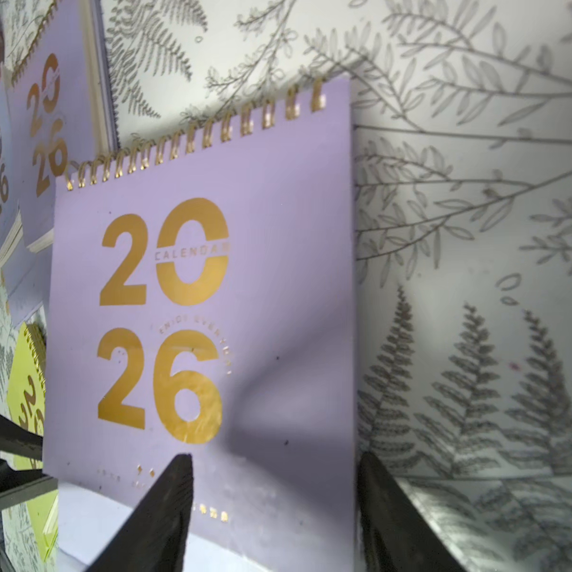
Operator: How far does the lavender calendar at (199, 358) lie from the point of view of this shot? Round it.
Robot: 12 centimetres
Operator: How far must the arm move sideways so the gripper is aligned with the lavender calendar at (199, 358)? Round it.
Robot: left: 3 centimetres
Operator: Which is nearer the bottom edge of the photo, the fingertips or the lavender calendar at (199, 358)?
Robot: the fingertips
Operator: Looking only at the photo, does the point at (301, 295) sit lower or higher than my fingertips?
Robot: higher
